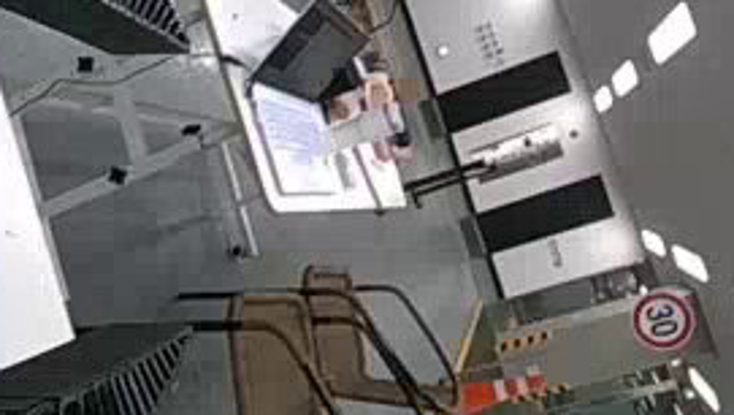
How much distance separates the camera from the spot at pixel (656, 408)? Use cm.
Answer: Estimated at 941.1cm.
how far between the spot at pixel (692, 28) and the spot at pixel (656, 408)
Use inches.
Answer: That's roughly 283.9in.
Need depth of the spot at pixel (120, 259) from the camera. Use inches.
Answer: It's 69.1in away.
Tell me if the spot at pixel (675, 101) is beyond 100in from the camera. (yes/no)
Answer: yes
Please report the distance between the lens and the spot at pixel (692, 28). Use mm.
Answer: Estimated at 4340mm.
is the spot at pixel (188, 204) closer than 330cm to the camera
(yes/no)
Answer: yes
